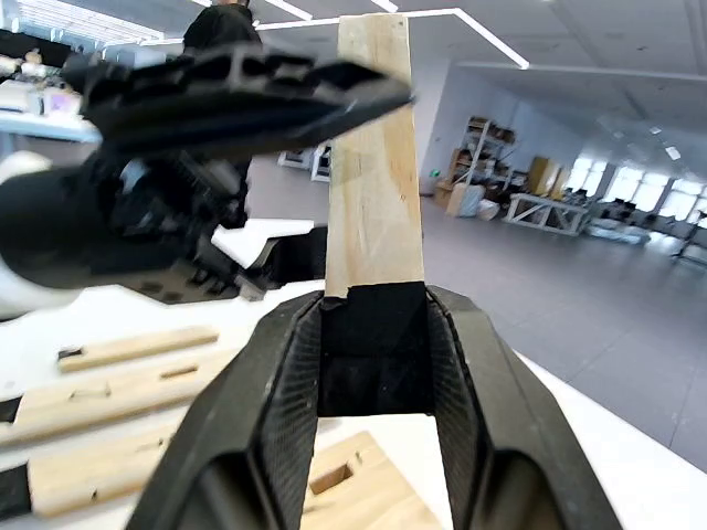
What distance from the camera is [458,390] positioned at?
6.3cm

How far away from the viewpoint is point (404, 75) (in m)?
0.119

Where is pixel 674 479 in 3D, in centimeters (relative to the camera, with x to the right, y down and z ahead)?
(32.2, 21.1, 34.6)

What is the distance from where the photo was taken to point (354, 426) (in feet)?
1.049

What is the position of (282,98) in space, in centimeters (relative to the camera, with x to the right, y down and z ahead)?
(-2.0, -4.3, 7.9)

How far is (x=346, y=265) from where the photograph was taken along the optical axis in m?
0.101

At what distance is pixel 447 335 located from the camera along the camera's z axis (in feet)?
0.236

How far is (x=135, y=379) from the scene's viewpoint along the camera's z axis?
0.971ft

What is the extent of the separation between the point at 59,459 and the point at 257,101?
278mm

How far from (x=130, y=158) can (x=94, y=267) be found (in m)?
0.038

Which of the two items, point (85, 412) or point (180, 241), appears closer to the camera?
point (180, 241)

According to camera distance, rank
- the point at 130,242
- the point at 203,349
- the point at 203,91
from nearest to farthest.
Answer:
1. the point at 203,91
2. the point at 130,242
3. the point at 203,349

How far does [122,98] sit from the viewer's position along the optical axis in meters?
0.085

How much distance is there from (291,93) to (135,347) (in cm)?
35.1

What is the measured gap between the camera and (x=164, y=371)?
31.1 centimetres

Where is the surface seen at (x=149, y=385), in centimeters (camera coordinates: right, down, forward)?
(-19.0, 9.2, 29.1)

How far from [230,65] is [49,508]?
0.890ft

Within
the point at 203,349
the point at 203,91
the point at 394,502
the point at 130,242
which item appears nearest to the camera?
the point at 203,91

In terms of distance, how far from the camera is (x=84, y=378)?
29.4 cm

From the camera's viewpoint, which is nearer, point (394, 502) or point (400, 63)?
point (400, 63)

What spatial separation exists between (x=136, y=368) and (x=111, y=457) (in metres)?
0.099

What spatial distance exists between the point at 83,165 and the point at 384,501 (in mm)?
251

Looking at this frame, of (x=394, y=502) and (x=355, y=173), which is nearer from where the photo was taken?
(x=355, y=173)
